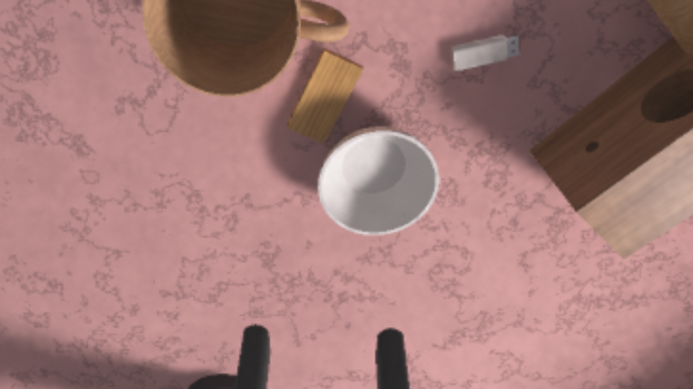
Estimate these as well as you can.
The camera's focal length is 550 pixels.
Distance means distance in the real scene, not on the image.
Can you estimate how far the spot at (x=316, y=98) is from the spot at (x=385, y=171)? 8.4 centimeters
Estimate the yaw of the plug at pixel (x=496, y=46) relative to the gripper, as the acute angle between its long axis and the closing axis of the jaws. 13 degrees
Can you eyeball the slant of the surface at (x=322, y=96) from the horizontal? 0 degrees
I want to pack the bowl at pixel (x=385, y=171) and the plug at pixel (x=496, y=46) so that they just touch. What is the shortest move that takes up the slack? 5.3 centimeters
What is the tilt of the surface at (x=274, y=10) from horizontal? 1 degree
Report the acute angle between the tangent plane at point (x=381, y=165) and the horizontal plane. 0 degrees
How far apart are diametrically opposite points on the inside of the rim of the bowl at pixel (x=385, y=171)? 8.4 centimeters
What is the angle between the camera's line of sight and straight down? 32 degrees
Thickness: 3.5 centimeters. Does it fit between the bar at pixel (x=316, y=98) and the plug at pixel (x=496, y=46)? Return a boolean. True
